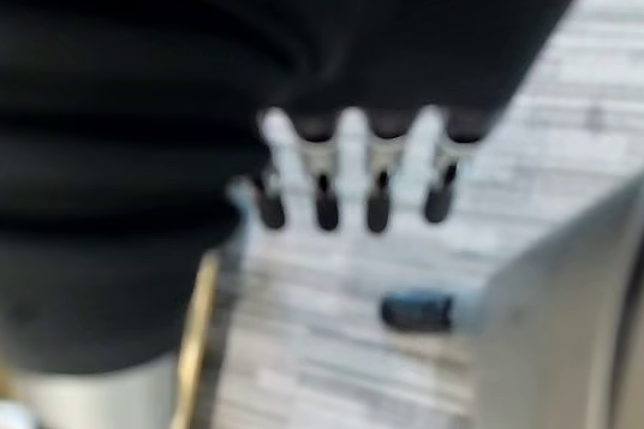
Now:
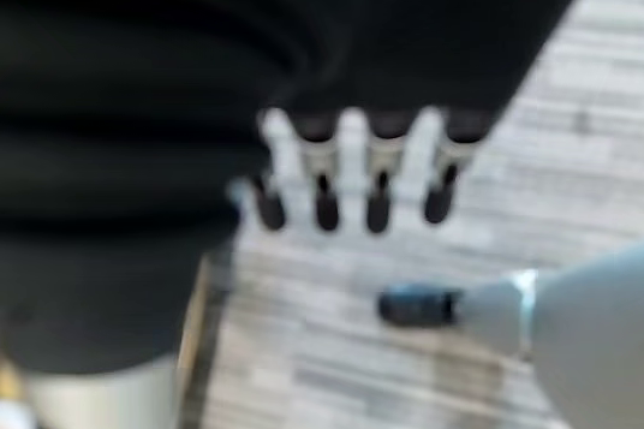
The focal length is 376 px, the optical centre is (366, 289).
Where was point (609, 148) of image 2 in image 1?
[625, 145]
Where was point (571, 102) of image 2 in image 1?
[583, 98]
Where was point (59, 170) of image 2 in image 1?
on the gripper
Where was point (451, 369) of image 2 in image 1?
[453, 375]
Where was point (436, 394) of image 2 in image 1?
[439, 401]
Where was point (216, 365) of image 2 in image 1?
[226, 367]
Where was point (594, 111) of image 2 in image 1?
[608, 106]
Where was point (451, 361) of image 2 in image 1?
[454, 367]
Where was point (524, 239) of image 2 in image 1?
[531, 243]
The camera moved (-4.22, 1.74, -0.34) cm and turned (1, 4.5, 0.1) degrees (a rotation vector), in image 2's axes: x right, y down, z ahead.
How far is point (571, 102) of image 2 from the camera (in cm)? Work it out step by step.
Match in image 1: (583, 98)
Lens distortion: small
Corrected for the turn = (583, 98) rotated by (-1, -4.5, -0.1) degrees = (543, 113)
Parallax in x = 543 - 571 = -28 px
Pixels from centre = 543 - 366 = 177 px
Depth = (focal length × move right - pixels from centre × move ahead) / parallax = (376 × (-4.22) - 177 × (-0.34)) / (-28) = (-1586.72 - (-60.18)) / (-28) = -1526.54 / (-28) = 54.5 cm
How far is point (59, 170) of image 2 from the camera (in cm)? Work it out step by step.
Match in image 1: it moves with the camera, so can't triangulate
Depth by eye ≈ 5.4 cm
